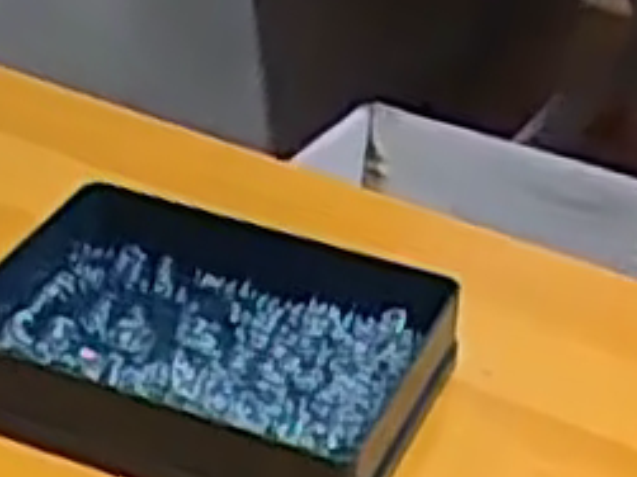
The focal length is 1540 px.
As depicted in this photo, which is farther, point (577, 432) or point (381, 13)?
point (381, 13)

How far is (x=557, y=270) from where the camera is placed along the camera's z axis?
1.930ft

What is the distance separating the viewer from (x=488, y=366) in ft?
1.765

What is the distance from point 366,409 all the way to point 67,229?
5.72 inches

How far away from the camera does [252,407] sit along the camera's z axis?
1.640 feet

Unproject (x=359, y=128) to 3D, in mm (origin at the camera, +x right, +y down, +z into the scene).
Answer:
(30, -83, 1169)

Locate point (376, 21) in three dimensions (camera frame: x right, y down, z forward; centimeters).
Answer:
(5.5, -20.7, 147.4)

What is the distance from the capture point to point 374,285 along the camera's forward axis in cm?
53.6

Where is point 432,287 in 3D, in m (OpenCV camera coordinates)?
(0.038, 0.017, 0.526)

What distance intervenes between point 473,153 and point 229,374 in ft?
2.218

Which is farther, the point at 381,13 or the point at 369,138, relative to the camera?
the point at 381,13

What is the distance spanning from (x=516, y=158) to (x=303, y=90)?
0.486 meters

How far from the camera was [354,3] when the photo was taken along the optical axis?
4.716 feet

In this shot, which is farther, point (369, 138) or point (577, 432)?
point (369, 138)

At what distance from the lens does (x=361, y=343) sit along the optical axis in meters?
0.528

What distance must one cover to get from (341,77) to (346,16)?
0.392 feet

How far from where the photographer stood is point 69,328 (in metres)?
0.527

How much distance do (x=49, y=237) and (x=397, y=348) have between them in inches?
5.49

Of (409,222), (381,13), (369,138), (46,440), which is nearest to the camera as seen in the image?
(46,440)

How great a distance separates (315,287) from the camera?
1.789 feet

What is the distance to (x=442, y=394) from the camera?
519mm

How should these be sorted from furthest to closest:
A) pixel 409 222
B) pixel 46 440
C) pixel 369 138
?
pixel 369 138 > pixel 409 222 > pixel 46 440

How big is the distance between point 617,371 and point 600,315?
31 millimetres
